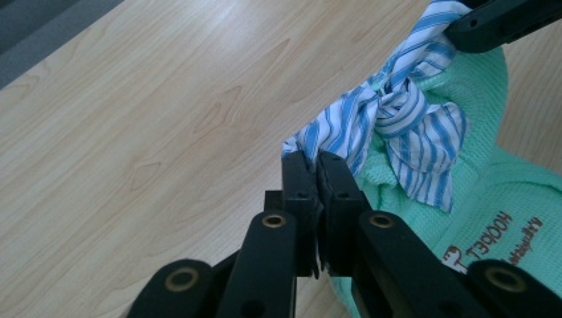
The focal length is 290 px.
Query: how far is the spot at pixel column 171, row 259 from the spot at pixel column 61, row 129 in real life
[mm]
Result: That's roughly 163 mm.
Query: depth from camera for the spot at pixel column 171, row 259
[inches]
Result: 8.3 in, roughly.
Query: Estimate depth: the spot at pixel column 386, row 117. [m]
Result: It's roughly 0.109 m from the lens.
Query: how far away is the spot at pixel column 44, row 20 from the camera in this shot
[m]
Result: That's 1.080 m.
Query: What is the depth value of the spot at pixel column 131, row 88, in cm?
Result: Depth: 27.2 cm.
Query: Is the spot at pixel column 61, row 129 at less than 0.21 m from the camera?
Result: no
